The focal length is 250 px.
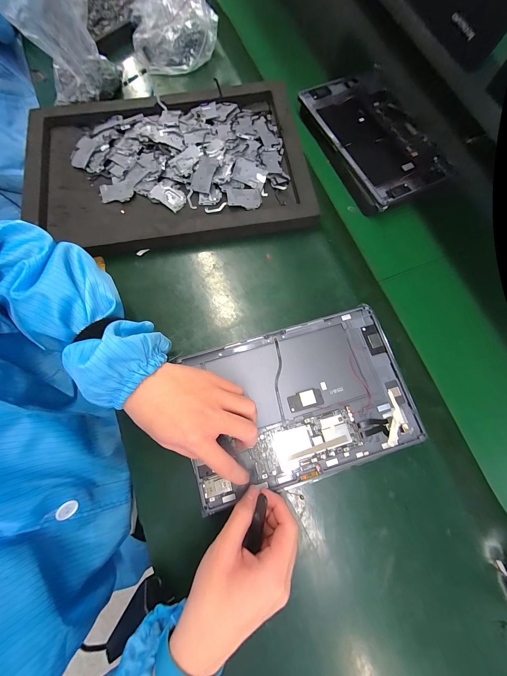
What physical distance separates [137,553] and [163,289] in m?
0.40

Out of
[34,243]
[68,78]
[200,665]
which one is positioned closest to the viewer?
[200,665]

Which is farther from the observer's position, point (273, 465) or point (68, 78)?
point (68, 78)

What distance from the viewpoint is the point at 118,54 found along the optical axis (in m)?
0.46

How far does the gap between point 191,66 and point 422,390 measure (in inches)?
26.32

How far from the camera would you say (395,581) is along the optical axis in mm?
269

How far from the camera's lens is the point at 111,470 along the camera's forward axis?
30.9 cm

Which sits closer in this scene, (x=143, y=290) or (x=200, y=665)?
(x=200, y=665)

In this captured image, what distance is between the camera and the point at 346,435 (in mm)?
278

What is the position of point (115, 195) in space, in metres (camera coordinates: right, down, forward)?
(-0.206, -0.212, 0.370)

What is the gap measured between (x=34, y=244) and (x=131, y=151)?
9.74 inches

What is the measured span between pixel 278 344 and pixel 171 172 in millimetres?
308

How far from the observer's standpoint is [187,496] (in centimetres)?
28.4

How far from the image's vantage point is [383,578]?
0.27 metres

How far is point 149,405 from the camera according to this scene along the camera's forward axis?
0.21m

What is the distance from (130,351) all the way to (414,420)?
0.31 meters

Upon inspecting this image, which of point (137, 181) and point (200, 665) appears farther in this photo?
point (137, 181)

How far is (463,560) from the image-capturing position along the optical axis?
274mm

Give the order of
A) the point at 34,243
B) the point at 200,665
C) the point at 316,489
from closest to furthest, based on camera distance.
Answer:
the point at 200,665 → the point at 34,243 → the point at 316,489

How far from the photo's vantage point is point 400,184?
0.39 meters

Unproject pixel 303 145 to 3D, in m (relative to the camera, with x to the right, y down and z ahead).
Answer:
(0.086, -0.326, 0.420)

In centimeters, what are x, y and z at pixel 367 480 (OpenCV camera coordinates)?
(13.4, 16.7, 29.2)

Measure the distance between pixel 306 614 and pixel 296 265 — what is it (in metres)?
0.41
